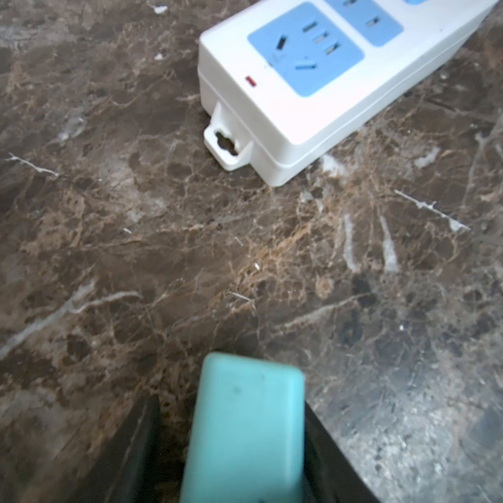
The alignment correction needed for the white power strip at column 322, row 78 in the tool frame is 4 cm to the right and 9 cm up.
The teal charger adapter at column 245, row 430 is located 3 cm from the end effector's fingertips.
